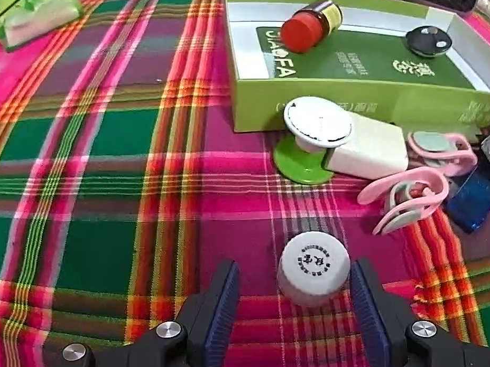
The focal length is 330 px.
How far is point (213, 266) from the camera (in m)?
0.13
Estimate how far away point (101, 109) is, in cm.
17.8
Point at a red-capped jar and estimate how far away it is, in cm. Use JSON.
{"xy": [312, 22], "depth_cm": 21.9}
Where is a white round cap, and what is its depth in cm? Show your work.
Position in the image: (312, 273)
Endpoints: (301, 304), (325, 233)
Size in pixels = sqrt((325 - 301)**2 + (304 - 233)**2) = 75 px
Actual size ~ 2.9 cm
Distance = focal length * actual size / size in pixels = 330 * 2.9 / 75 = 12.8 cm
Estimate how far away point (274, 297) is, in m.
0.13
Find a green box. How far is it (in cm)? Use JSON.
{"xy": [365, 68], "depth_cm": 23.7}
